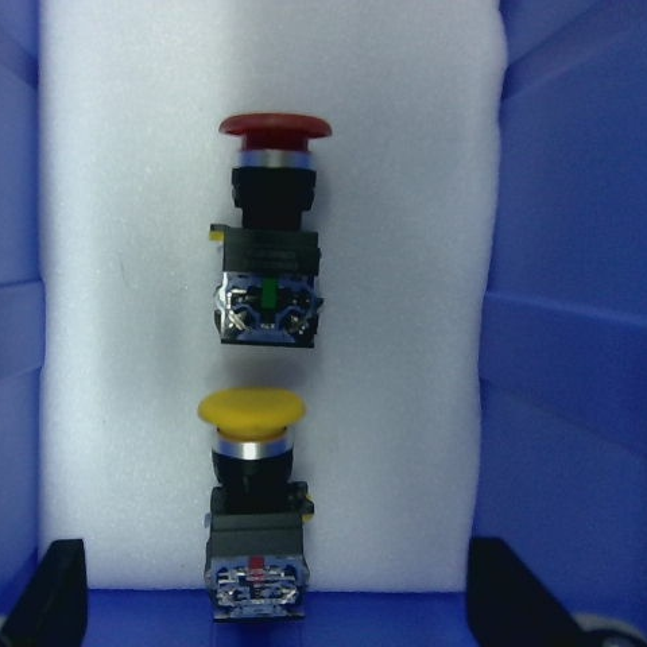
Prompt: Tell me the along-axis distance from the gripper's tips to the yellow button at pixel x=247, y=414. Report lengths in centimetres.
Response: Looks like 5.9 centimetres.

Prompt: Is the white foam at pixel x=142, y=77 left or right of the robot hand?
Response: Left, judging by the image.

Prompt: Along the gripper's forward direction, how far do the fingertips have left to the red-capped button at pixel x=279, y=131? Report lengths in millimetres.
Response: Something like 52 millimetres.

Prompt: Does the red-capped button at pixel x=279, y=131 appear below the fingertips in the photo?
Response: No.

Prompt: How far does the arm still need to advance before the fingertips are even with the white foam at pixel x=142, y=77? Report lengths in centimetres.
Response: 8.8 centimetres.

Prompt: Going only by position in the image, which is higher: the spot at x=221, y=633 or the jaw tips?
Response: The jaw tips are higher in the image.

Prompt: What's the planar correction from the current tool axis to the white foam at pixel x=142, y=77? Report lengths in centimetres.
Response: Go 4.7 centimetres to the left and 14.1 centimetres up.

